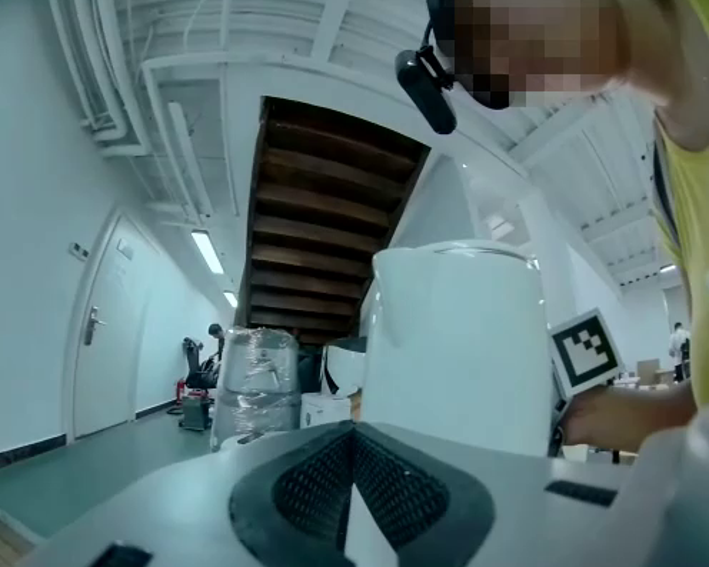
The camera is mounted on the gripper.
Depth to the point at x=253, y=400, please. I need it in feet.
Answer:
Roughly 3.8 feet.
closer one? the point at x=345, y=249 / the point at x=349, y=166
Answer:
The point at x=349, y=166.
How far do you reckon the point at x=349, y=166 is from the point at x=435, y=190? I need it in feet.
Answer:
Roughly 2.4 feet.
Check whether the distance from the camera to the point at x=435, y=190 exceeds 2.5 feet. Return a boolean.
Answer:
True
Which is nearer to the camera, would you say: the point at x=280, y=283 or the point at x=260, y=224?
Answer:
The point at x=260, y=224.
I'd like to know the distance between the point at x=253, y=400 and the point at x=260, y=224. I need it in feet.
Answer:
Roughly 4.6 feet.
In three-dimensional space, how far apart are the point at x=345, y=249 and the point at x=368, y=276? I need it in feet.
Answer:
Roughly 1.2 feet.
